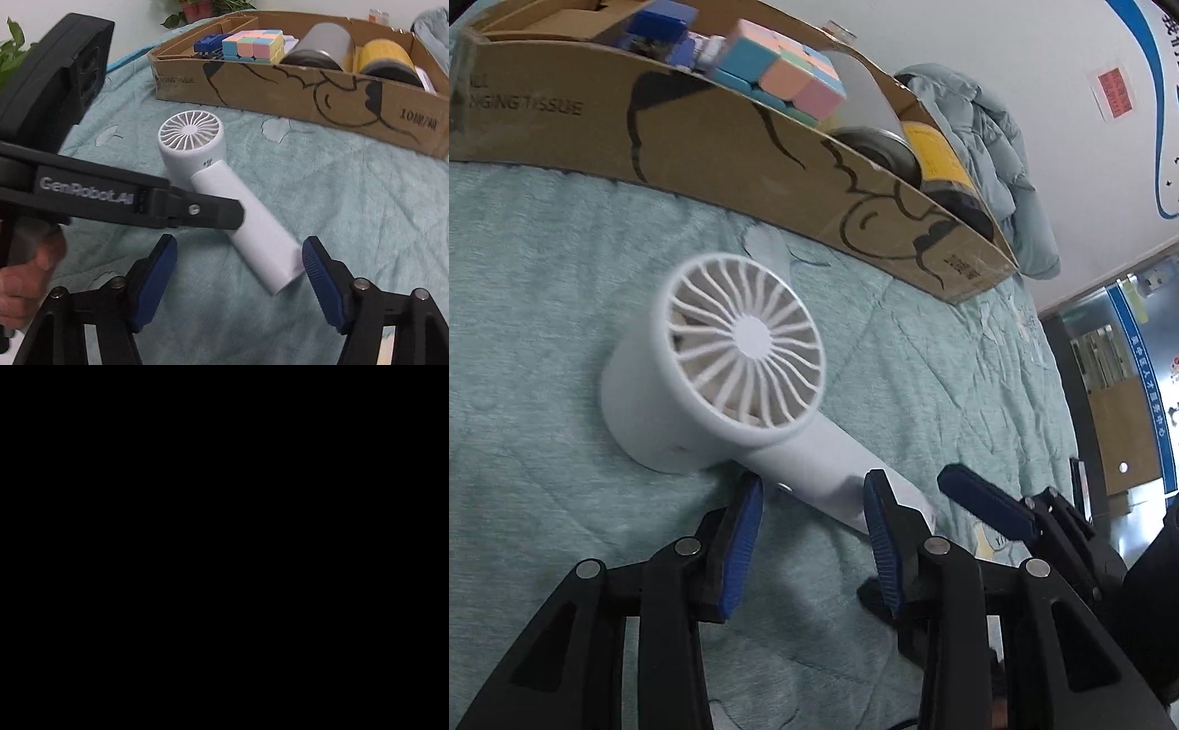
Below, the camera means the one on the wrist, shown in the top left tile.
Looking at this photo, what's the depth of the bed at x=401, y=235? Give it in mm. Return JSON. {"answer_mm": 127}
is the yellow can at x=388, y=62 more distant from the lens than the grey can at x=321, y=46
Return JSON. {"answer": false}
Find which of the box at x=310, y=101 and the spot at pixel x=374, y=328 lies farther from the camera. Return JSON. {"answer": "box at x=310, y=101"}
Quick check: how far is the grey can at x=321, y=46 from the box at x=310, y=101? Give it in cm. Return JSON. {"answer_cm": 6.0}
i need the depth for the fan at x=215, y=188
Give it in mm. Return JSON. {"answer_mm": 148}
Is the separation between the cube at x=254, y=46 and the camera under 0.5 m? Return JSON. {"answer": true}
